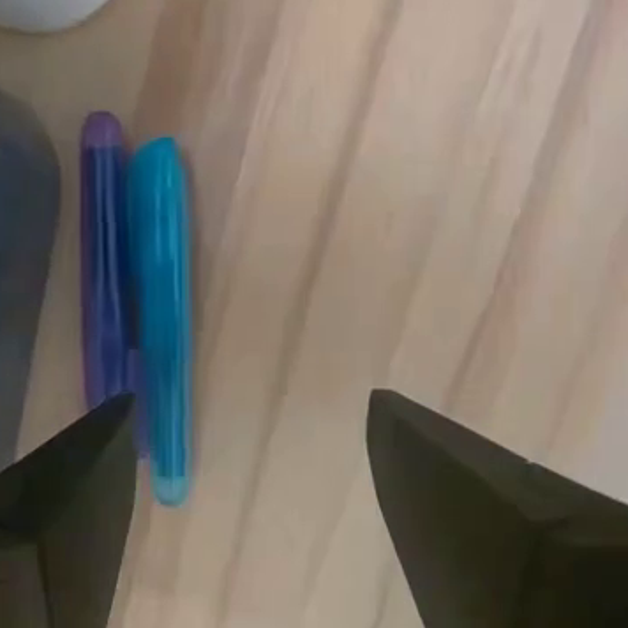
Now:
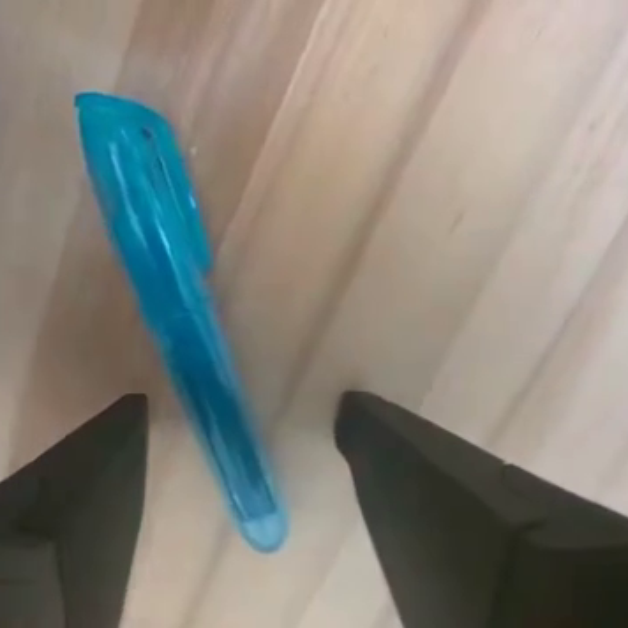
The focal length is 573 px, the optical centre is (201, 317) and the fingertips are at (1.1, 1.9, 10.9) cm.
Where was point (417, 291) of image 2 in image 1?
[368, 285]
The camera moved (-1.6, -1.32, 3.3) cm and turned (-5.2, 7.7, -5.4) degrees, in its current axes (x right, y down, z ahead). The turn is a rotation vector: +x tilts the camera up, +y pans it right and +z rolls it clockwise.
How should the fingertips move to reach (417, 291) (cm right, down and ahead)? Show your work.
Same point in image 1: (368, 285)
Lens distortion: small
Corrected for the turn = (368, 285) rotated by (5.2, -7.7, 5.4) degrees = (293, 246)
Shift in x = 293 − 417 = -124 px
Pixels from centre = 293 − 201 = 92 px
Depth = (focal length × move right − pixels from centre × move ahead) / shift = (573 × (-1.6) − 92 × 3.3) / (-124) = (-916.8 − 303.6) / (-124) = -1220.4 / (-124) = 9.8 cm
Right of the camera = (x − centre x) × depth / focal length = (417 − 201) × 9.8 / 573 = 3.7 cm
Down from the camera = (y − centre y) × depth / focal length = (291 − 317) × 9.8 / 573 = -0.4 cm
From the fingertips = (right, down, depth) − fingertips = (3.7, -0.4, 9.8) − (1.1, 1.9, 10.9) = (2.6, -2.3, -1.1) cm
Between the fingers? no
